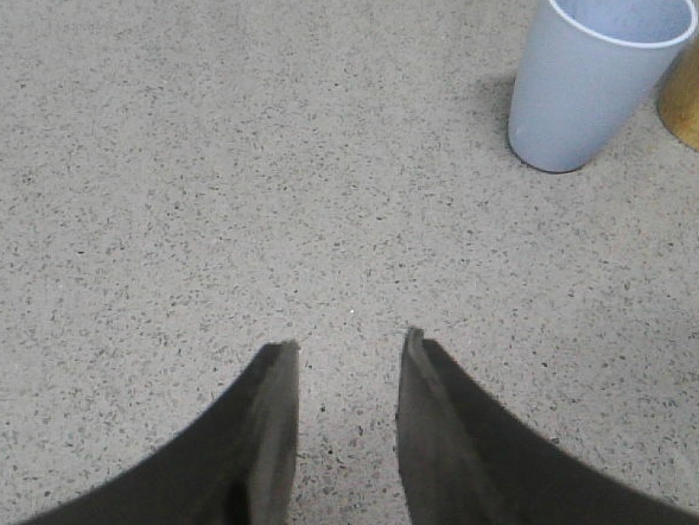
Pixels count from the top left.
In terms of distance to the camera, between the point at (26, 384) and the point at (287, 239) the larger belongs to the point at (287, 239).
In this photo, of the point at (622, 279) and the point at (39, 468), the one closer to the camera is the point at (39, 468).
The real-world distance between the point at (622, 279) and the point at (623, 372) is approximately 5.7cm.
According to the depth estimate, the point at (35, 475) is 25.2cm from the camera.
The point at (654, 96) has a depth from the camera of 41.6cm.
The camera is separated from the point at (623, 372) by 29.9cm.
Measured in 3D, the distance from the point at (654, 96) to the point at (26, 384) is 43.1cm.
